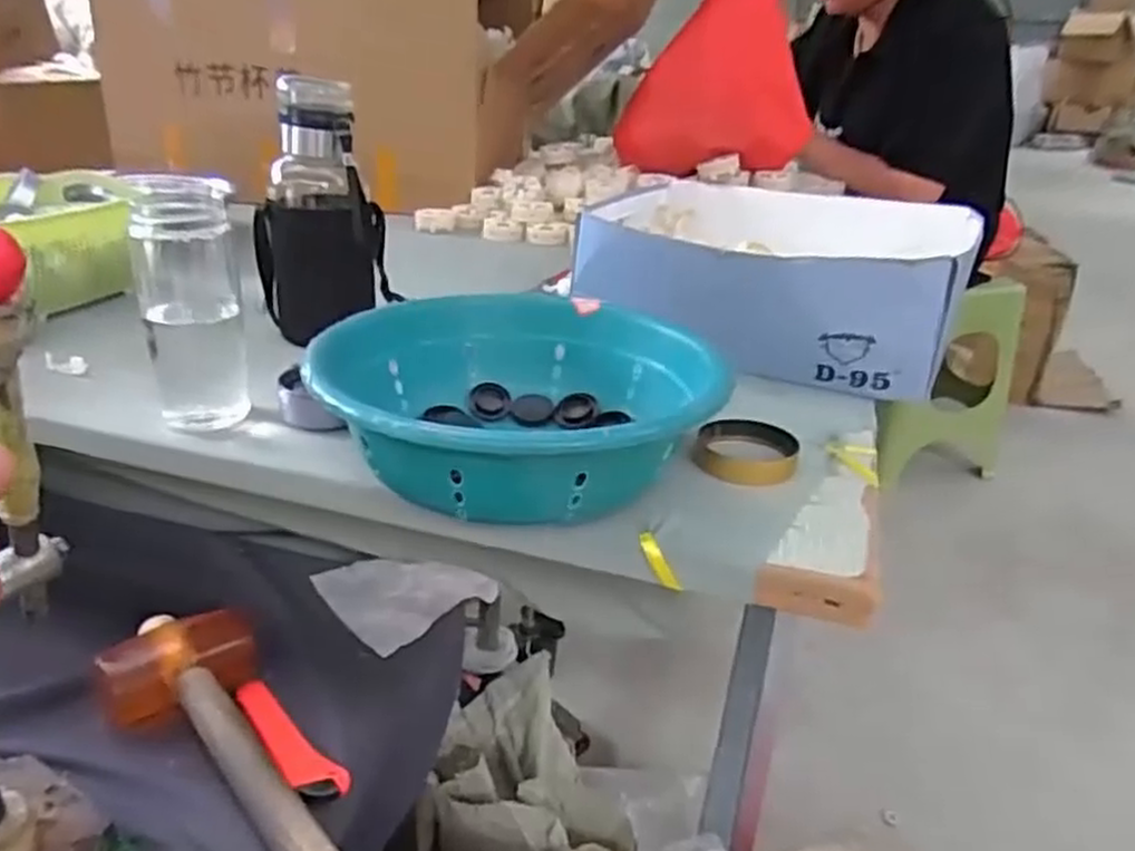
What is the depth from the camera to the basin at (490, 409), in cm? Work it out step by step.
Edge pixels: (301, 374), (732, 391)
Actual span across the line of sight ≈ 28.5 cm
Span in pixels = sqrt((732 - 301)^2 + (391 - 374)^2) = 431 px
Focal length ≈ 830 px
Depth = focal length * actual span / span in pixels = 830 * 28.5 / 431 = 54.9 cm
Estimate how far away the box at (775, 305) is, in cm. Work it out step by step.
Edge pixels: (572, 266), (958, 305)
Actual span across the line of sight ≈ 38.2 cm
Span in pixels = sqrt((958 - 572)^2 + (305 - 266)^2) = 388 px
Depth = focal length * actual span / span in pixels = 830 * 38.2 / 388 = 81.7 cm
